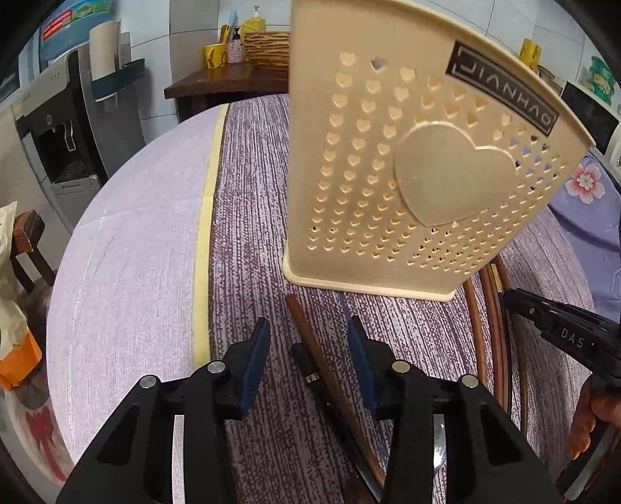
How far is pixel (301, 171) from me, looking through this camera? A rough figure will do. Say it as you would aloud.
Answer: Nine centimetres
How far is pixel (239, 301) from me, looking through this camera? A rough figure will do. Say it as you would aloud.
Answer: Fourteen centimetres
How far is pixel (390, 272) from me, looking through this camera? A rough figure will do. Say it as you would aloud.
Answer: Fourteen centimetres
How far is pixel (203, 393) from me, looking through this camera? A rough figure will do. Say it as you would aloud.
Answer: Six centimetres
How far is pixel (470, 145) from me, looking through this camera? A rough figure will do. Say it as you would aloud.
Answer: Six centimetres
How far is pixel (289, 368) from me, looking through this camera? A rough figure will do. Say it as you would aloud.
Answer: Twelve centimetres
